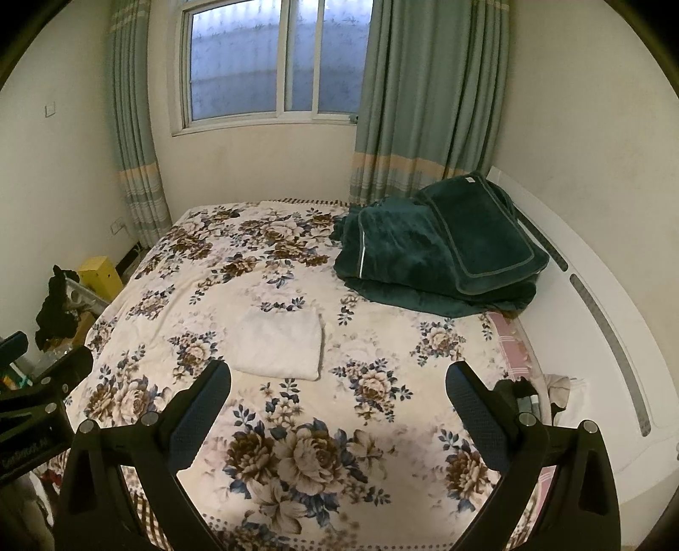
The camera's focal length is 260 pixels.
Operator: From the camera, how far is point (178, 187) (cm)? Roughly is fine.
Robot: Its depth is about 155 cm.
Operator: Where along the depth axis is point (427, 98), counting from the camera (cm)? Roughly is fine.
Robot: Around 108 cm.
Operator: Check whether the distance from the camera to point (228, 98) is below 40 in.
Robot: Nope.
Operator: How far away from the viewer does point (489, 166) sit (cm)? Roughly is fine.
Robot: 125 cm.
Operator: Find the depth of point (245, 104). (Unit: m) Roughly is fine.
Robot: Its depth is about 1.31 m.
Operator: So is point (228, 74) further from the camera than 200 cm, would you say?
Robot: Nope.
